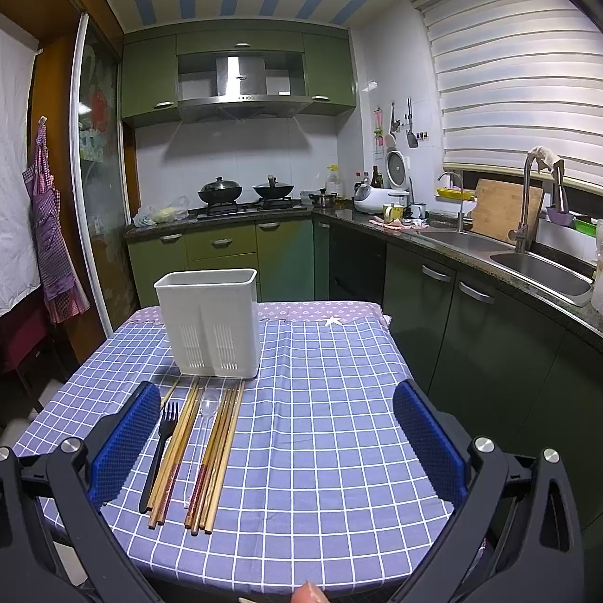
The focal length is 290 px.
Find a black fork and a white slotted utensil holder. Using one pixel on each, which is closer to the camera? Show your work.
Black fork: at (162, 445), depth: about 31.1 cm
White slotted utensil holder: at (213, 320), depth: about 39.5 cm
Comparison: 31.1 < 39.5
Closer to the camera: black fork
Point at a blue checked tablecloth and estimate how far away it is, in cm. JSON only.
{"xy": [322, 418], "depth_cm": 34.9}
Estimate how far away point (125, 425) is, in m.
0.074
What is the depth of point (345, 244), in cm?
148.1
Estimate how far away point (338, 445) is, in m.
0.305
